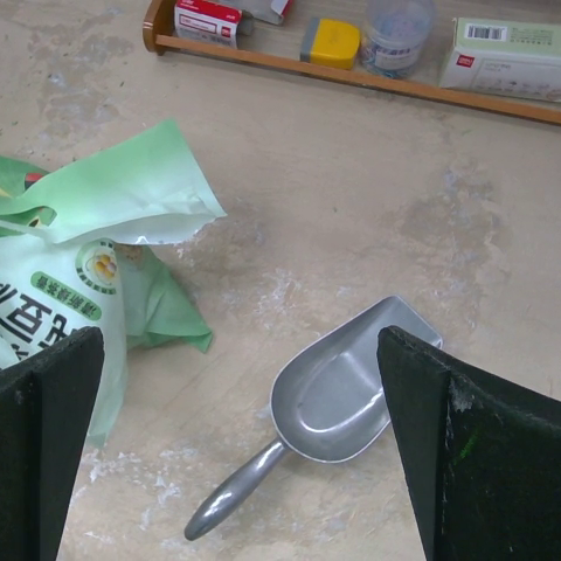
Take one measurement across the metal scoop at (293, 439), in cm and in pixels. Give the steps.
Physical size ~ 22.9 cm
Edge pixels: (194, 539), (418, 315)
Size in pixels = sqrt((418 - 194)**2 + (539 - 315)**2) = 317 px
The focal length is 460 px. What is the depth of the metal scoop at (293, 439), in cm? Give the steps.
Distance = focal length * physical size / size in pixels = 460 * 22.9 / 317 = 33.2 cm
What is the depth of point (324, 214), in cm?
41.3
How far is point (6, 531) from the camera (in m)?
0.089
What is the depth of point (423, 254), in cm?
39.2
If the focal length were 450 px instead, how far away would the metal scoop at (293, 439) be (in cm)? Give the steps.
Distance = focal length * physical size / size in pixels = 450 * 22.9 / 317 = 32.5 cm
